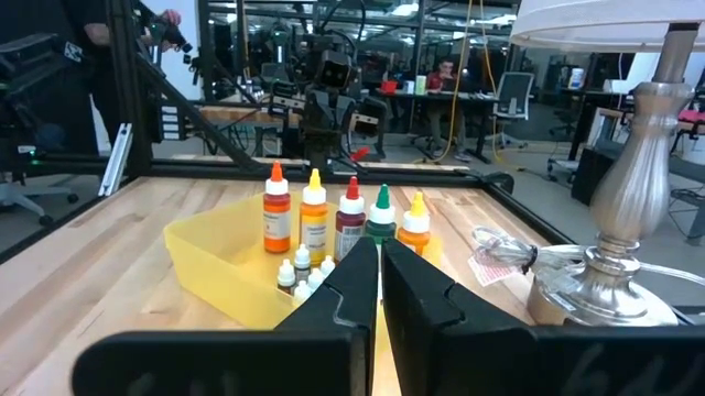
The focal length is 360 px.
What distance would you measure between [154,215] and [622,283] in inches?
24.01

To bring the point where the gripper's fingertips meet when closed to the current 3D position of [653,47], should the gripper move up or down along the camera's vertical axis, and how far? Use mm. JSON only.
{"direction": "up", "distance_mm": 167}

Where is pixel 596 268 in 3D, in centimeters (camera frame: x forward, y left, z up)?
(35.2, -24.4, -7.0)

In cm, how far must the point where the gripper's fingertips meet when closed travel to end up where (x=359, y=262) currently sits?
2.4

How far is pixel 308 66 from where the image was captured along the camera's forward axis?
1.869ft

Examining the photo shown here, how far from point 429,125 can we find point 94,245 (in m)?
4.193

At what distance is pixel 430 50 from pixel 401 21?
45.4 centimetres

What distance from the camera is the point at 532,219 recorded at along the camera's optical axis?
61.1 centimetres

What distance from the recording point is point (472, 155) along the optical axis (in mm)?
4503

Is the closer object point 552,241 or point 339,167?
point 552,241

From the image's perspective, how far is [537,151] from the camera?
4673mm

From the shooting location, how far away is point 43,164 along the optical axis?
0.710 meters

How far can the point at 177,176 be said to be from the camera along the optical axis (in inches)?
28.84

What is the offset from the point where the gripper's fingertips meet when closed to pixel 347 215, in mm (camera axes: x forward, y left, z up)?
(293, 14, 0)

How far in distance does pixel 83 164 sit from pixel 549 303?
2.747 ft

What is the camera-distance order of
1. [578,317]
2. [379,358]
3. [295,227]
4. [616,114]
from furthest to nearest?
[616,114], [295,227], [578,317], [379,358]

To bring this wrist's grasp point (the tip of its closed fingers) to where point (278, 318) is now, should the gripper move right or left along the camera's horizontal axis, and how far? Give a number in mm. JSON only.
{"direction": "left", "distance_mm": 71}

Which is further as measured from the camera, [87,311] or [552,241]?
[552,241]

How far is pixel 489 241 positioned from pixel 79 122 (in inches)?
97.58

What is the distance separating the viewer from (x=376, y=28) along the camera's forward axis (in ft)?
12.812

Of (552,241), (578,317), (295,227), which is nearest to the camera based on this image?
(578,317)

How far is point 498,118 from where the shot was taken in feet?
13.944

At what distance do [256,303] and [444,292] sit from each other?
0.271 metres

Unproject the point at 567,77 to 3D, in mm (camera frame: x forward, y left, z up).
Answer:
(4299, -2631, 1464)

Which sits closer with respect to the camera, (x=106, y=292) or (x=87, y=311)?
(x=87, y=311)

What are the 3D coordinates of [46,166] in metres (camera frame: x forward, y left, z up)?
(0.712, 0.610, 0.064)

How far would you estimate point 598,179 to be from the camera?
10.275ft
